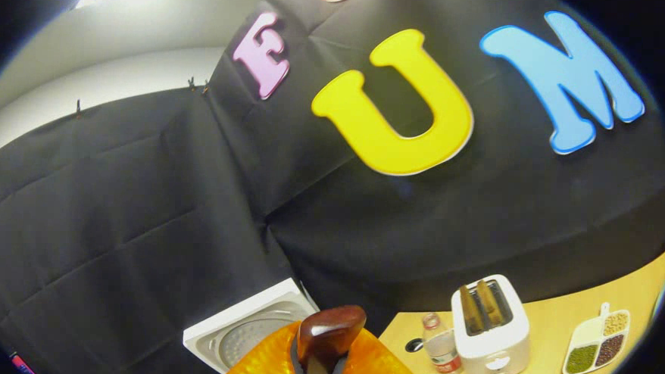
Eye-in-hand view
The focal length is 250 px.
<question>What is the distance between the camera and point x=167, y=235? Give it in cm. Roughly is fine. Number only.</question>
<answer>77</answer>
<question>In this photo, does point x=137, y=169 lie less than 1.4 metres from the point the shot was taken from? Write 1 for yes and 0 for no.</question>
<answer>1</answer>
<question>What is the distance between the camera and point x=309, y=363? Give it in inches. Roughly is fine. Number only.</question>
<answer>3</answer>
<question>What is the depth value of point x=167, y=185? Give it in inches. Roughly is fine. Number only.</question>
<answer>33</answer>
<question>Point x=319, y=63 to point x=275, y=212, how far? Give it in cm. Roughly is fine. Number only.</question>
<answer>52</answer>
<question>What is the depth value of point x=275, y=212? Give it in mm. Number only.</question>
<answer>737</answer>
